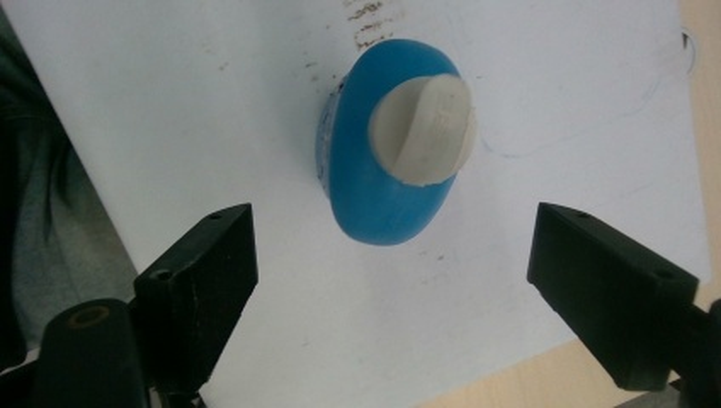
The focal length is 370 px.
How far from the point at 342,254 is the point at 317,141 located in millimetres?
95

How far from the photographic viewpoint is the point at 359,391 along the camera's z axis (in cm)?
33.6

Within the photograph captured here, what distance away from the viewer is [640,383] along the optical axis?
72 millimetres

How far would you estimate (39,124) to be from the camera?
14.96 inches

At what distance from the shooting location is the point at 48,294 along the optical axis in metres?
0.357

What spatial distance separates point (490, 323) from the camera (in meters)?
0.343

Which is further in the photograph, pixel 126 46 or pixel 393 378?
pixel 393 378

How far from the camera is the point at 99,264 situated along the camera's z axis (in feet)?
1.175

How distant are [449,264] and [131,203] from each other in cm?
26.3

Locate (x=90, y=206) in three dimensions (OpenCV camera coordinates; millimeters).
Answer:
(-264, 3, 360)

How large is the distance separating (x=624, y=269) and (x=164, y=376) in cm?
9.1

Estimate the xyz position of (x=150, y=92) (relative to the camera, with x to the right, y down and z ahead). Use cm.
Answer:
(-15.4, -8.1, 27.0)

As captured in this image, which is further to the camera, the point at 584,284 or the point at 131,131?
the point at 131,131

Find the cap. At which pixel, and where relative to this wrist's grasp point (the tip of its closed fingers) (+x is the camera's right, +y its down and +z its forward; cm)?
(424,130), offset (1.0, -2.8, -0.7)

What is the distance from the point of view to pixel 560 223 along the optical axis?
0.295ft

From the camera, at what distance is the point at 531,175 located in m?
0.322

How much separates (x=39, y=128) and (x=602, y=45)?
0.542 metres

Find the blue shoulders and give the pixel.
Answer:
[383, 182]

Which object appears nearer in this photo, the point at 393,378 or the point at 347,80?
the point at 347,80
